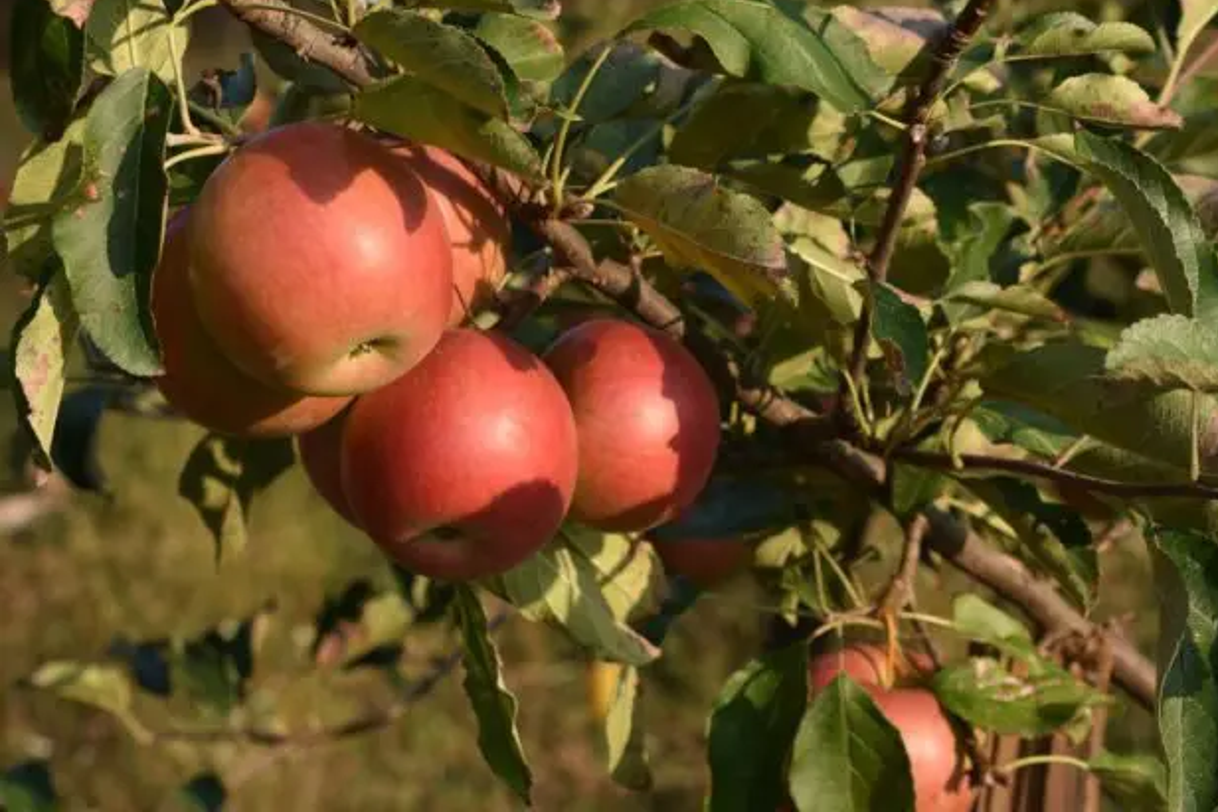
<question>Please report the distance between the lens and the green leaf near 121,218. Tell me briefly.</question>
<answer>The range from the camera to the green leaf near 121,218 is 73.9 centimetres.</answer>
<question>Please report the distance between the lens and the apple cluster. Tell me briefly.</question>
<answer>The range from the camera to the apple cluster is 80.1 centimetres.</answer>
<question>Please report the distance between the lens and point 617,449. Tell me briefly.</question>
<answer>The range from the camera to point 617,449 is 86.3 centimetres.</answer>
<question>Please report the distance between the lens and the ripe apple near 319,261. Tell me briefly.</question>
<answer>The range from the camera to the ripe apple near 319,261 is 76.4 centimetres.</answer>
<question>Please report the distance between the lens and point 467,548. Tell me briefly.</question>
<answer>The range from the camera to point 467,548 is 84.1 centimetres.</answer>
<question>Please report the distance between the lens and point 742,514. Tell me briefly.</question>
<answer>The range from the camera to point 742,514 is 94.6 centimetres.</answer>
